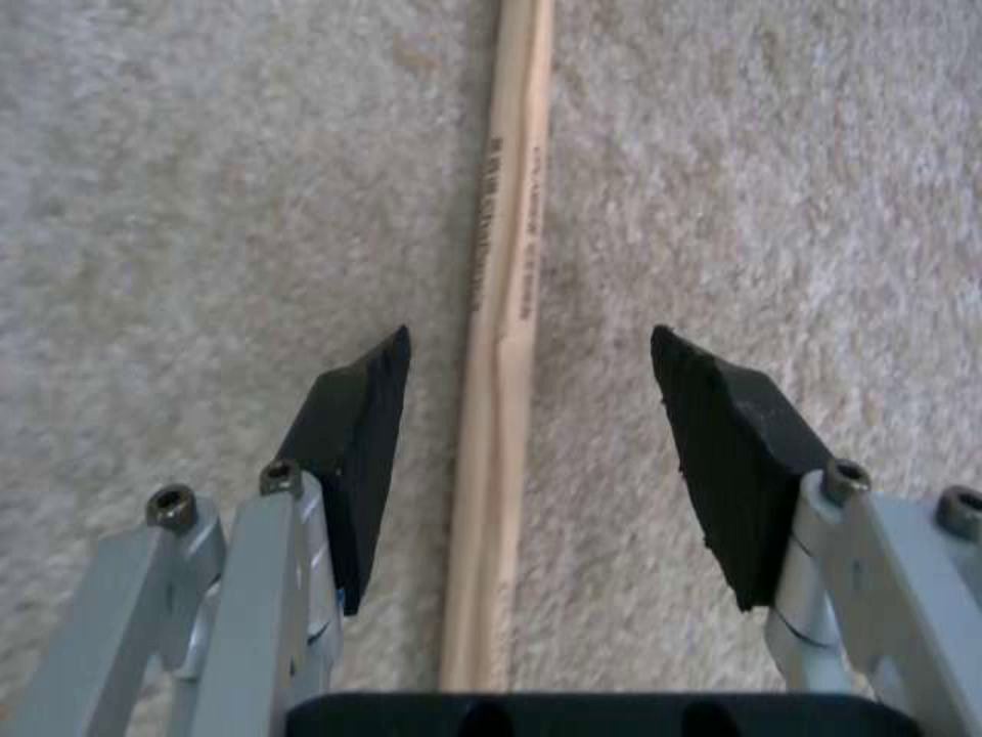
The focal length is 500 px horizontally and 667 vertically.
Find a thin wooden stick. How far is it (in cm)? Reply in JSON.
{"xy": [502, 389], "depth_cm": 11.9}
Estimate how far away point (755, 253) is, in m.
0.149
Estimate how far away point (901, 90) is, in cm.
16.9
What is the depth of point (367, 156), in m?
0.129
